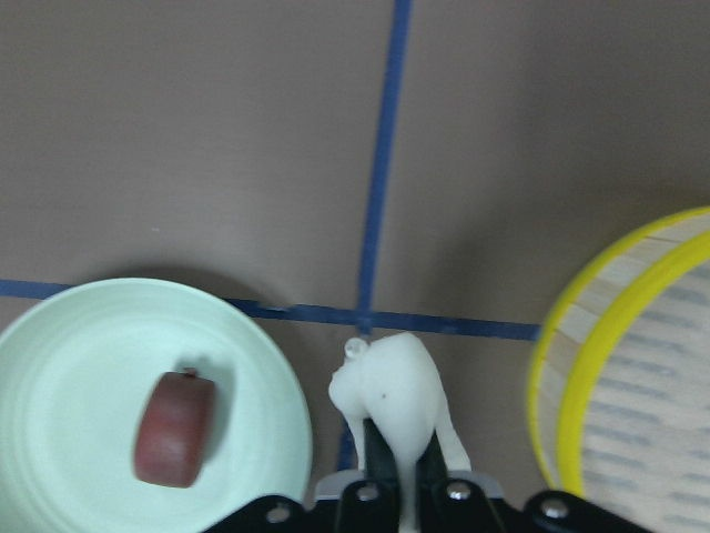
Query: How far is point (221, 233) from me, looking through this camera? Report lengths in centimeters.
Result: 30.2 cm.
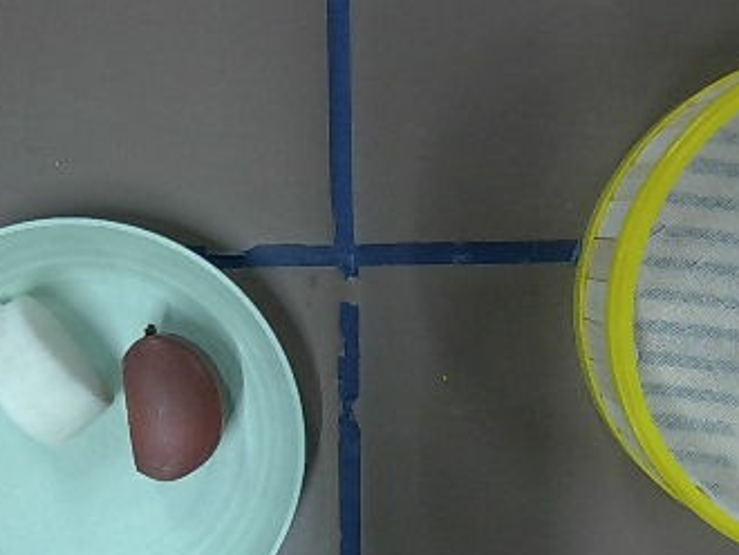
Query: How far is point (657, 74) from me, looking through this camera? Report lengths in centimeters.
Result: 48.5 cm.
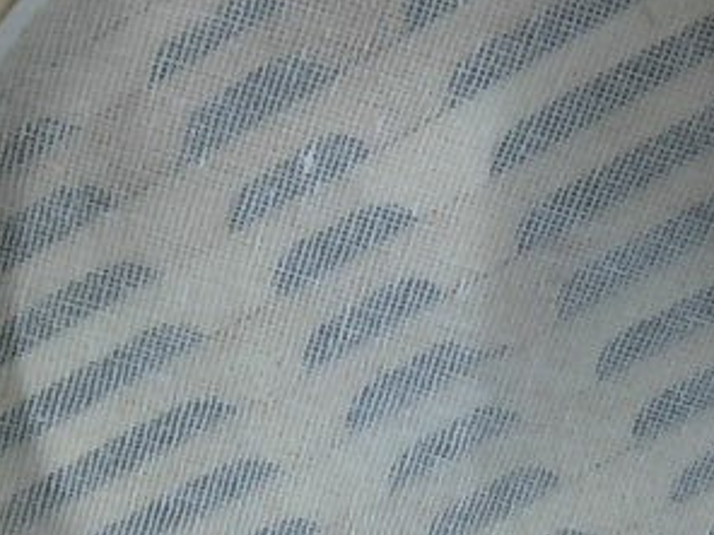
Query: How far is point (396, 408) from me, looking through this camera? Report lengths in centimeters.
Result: 23.1 cm.
